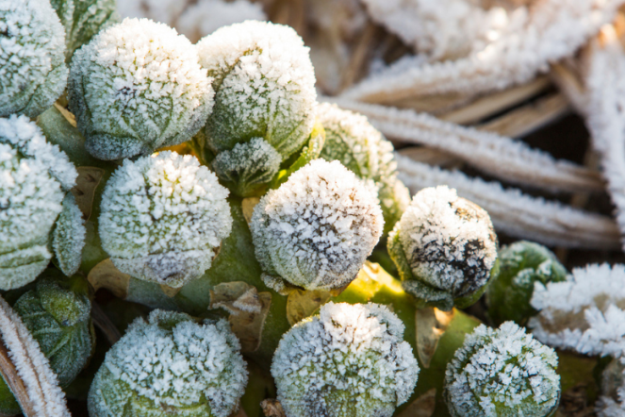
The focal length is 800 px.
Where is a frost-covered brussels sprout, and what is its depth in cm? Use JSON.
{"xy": [256, 102], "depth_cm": 18.5}
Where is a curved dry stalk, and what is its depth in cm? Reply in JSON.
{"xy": [1, 351], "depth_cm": 18.6}
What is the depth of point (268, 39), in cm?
18.6
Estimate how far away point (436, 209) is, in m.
0.200
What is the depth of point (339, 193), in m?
0.181
